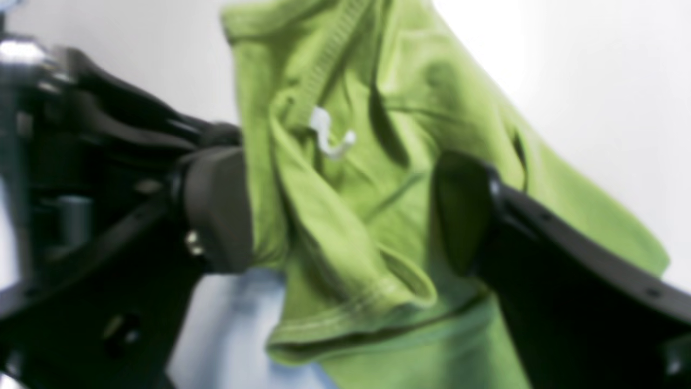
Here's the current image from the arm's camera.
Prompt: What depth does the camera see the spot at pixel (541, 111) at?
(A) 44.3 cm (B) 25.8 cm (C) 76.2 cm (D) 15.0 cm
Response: (D) 15.0 cm

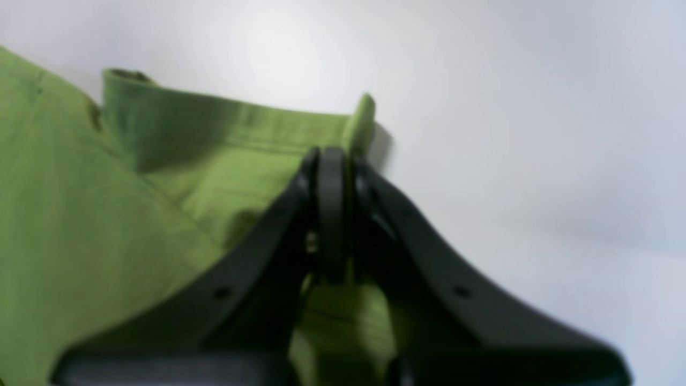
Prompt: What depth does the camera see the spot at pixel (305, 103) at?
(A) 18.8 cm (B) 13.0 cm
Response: (B) 13.0 cm

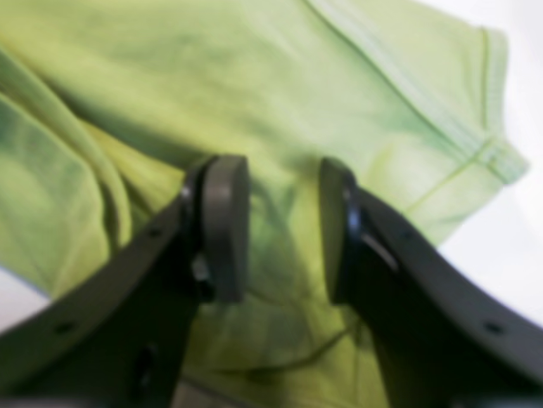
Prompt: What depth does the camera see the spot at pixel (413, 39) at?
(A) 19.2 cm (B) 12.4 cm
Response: (B) 12.4 cm

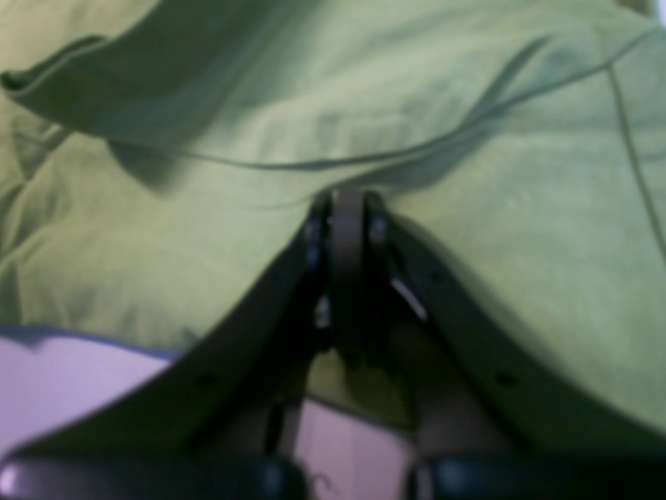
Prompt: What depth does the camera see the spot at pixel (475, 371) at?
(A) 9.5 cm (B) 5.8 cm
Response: (B) 5.8 cm

